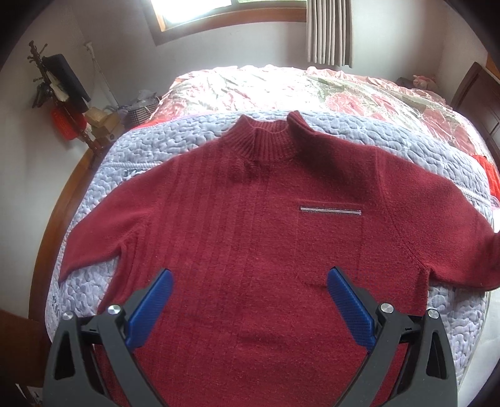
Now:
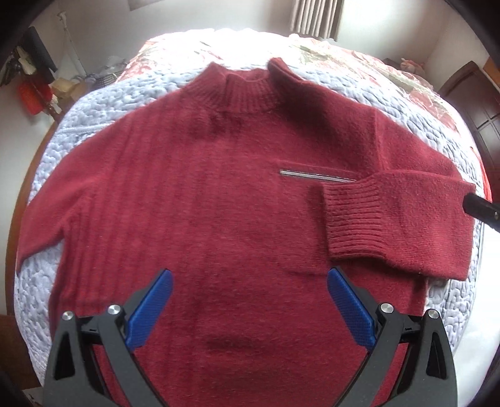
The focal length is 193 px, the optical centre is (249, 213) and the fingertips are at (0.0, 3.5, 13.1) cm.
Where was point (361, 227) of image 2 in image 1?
[366, 248]
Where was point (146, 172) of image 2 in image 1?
[194, 208]
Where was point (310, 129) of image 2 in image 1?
[323, 172]
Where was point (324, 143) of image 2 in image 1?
[334, 183]
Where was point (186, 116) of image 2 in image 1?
[225, 164]
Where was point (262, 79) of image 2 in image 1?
[283, 130]
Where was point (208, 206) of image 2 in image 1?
[246, 236]
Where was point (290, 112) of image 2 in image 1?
[306, 159]
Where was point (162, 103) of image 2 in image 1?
[204, 151]
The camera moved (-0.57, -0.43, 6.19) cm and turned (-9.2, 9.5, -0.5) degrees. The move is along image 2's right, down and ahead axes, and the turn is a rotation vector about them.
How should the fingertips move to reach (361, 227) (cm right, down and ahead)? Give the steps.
Same point in image 1: (366, 248)
Lens distortion: too large to triangulate
Estimated depth ≈ 16.8 cm
Right of the camera ≈ 11.1 cm
Down from the camera ≈ 1.4 cm
From the fingertips = (right, down, depth) − fingertips = (11.1, 1.4, 16.8) − (0.0, 3.5, 13.1) = (11.1, -2.1, 3.7) cm
Between the fingers? no
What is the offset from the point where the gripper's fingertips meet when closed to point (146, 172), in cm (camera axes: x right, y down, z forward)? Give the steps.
Same point in image 1: (194, 208)
Lens distortion: too large to triangulate
Estimated depth ≈ 19.8 cm
Right of the camera ≈ -12.1 cm
Down from the camera ≈ -4.7 cm
From the fingertips = (right, down, depth) − fingertips = (-12.1, -4.7, 19.8) − (0.0, 3.5, 13.1) = (-12.1, -8.2, 6.7) cm
Between the fingers? no
